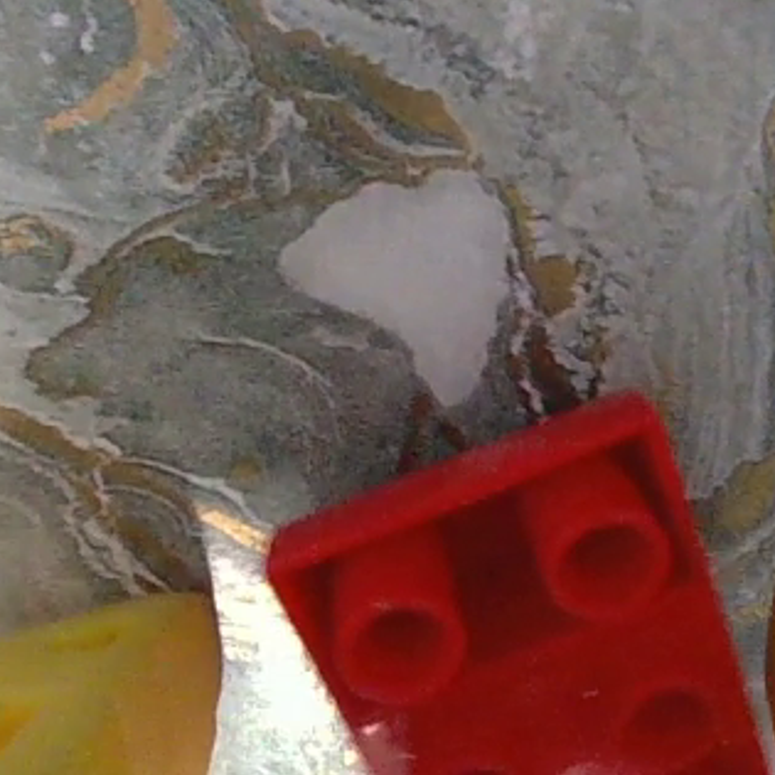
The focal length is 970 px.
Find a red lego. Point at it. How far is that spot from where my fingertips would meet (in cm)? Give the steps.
Where the fingertips would meet: at (483, 632), depth ≈ 9.3 cm
Red lego: at (510, 618), depth ≈ 7.9 cm
Ahead = object depth − fingertip depth = 7.9 − 9.3 = -1.4 cm
Right of the fingertips ≈ 0.2 cm
Down from the fingertips ≈ -0.6 cm
Straight-line distance = √(ahead² + right² + down²) = √((-1.4)² + 0.2² + (-0.6)²) = 1.5 cm
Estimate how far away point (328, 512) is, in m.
0.082
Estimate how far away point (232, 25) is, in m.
0.077
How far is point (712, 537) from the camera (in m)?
0.098
